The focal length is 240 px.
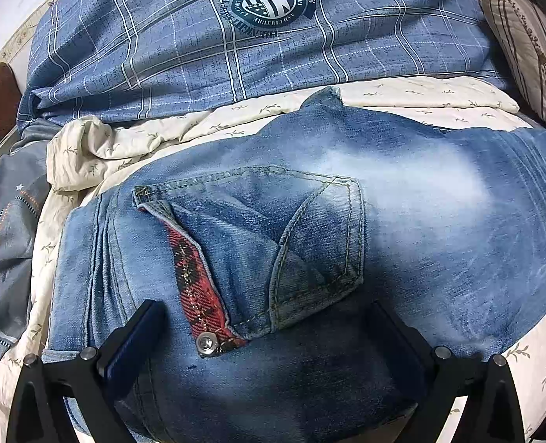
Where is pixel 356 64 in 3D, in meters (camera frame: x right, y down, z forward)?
(0.136, -0.255, 0.310)

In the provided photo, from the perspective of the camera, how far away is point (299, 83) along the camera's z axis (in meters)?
0.31

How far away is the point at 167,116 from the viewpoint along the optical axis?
32.7 centimetres

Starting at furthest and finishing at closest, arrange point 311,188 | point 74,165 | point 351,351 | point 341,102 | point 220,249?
point 74,165, point 341,102, point 311,188, point 220,249, point 351,351

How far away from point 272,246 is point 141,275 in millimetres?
70

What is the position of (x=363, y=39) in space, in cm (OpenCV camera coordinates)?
(15.6, -31.1, 30.0)

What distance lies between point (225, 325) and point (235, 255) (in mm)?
33

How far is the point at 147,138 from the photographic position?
288 mm

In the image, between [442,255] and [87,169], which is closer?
[442,255]

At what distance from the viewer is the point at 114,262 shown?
117mm

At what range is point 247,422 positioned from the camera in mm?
69

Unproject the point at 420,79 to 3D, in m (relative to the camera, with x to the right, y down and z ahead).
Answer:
(0.254, -0.247, 0.301)

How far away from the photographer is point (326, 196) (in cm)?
13.3

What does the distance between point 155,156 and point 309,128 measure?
0.21 m

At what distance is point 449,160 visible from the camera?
0.15m

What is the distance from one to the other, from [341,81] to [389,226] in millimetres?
291

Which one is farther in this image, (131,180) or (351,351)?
(131,180)

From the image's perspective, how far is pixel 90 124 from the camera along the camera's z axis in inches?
9.87

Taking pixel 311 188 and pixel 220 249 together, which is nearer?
pixel 220 249

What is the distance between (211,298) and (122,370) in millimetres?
48

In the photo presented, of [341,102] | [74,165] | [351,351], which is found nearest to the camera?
[351,351]

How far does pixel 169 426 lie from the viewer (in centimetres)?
6.6

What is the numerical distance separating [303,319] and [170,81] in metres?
0.38
